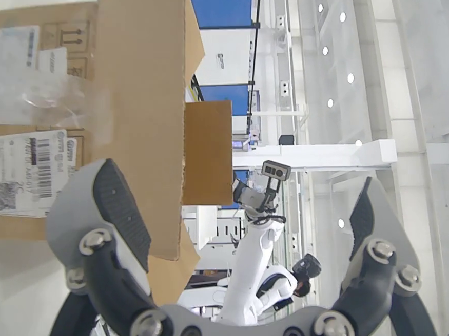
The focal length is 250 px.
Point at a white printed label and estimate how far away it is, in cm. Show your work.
Location: (15, 174)
Edge pixels: (12, 134), (12, 214)
Apparent span = 214 - 134 = 80 px
Physical span ≈ 7.5 cm
Depth = focal length · physical span / apparent span = 250 · 7.5 / 80 = 23.4 cm
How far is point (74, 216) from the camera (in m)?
0.081
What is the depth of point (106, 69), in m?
0.217
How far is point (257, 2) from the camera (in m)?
2.659
